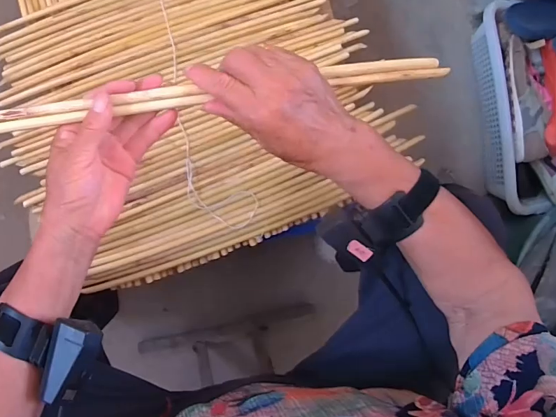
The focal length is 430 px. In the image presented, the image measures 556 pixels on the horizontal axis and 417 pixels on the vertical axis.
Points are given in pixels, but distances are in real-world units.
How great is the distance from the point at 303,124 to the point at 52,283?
226 mm

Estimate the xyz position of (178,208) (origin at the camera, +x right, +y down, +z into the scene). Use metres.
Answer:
(-0.128, 0.000, 0.548)

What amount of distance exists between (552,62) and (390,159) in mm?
614

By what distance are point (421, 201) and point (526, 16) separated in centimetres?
71.2

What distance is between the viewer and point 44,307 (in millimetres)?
288

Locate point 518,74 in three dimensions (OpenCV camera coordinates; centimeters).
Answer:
(47.4, -21.7, 70.4)

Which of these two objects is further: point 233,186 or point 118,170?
point 233,186

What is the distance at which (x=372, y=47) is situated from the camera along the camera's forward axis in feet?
2.72

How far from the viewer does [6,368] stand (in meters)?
0.26

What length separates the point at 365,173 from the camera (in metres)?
0.34

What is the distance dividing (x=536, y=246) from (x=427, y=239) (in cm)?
48.3

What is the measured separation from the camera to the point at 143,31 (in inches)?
20.59

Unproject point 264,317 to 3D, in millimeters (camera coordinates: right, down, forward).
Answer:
(-18, 198, 769)

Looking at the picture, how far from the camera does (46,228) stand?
11.55 inches

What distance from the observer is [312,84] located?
323 millimetres

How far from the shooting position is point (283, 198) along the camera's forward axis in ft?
1.92

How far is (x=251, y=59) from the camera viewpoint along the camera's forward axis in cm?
31.3

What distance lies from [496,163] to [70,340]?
0.81m

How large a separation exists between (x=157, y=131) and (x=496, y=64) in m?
0.71
